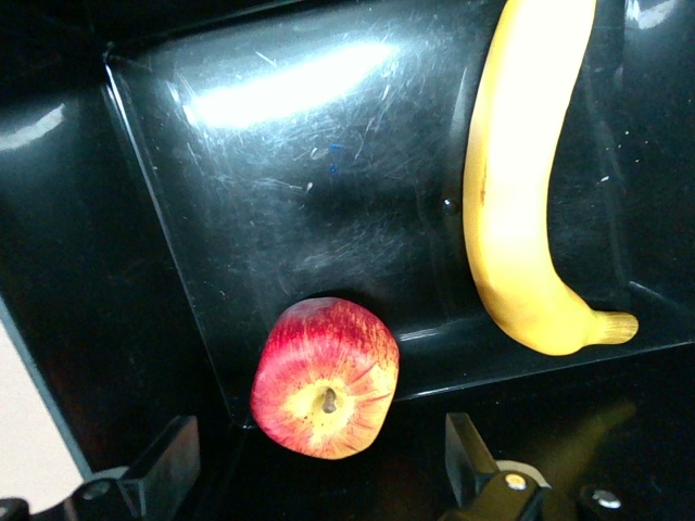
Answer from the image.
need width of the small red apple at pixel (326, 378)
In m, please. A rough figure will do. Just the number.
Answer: 0.06
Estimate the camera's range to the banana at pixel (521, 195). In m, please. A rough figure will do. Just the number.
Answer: 0.18
